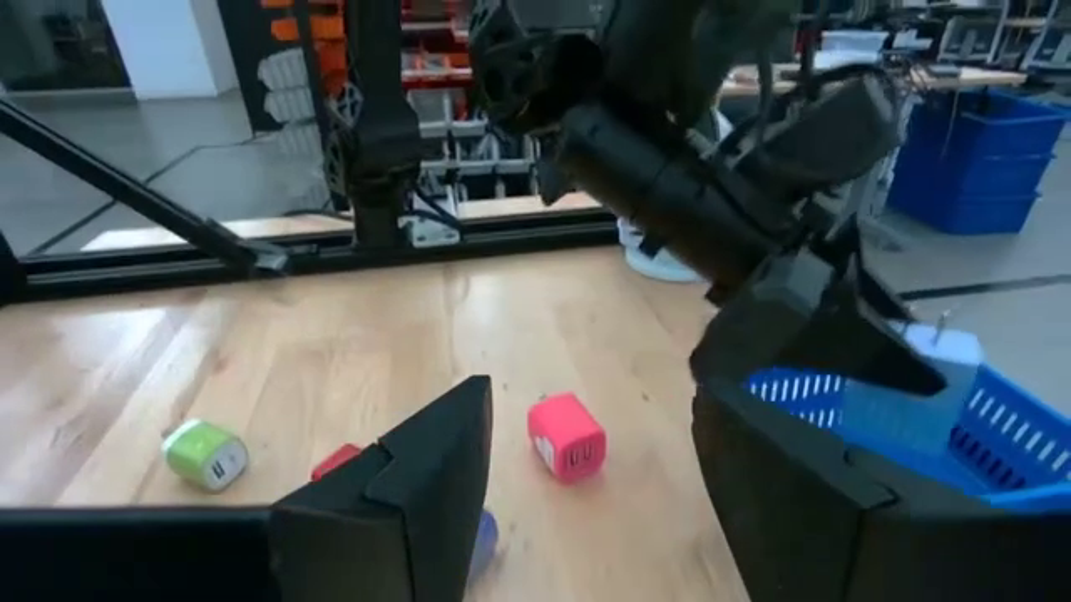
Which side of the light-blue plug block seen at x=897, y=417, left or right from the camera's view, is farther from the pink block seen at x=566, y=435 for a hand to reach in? Right.
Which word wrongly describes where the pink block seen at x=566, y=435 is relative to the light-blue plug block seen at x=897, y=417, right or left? Right.
